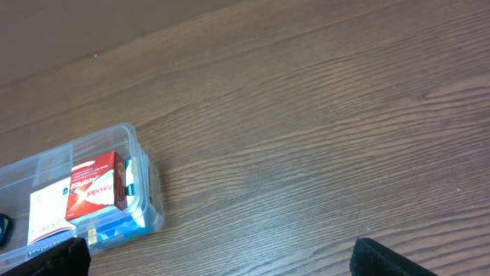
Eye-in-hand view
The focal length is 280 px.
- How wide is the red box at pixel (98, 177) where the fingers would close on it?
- 7.2 cm.
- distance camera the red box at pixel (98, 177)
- 37.0 cm.
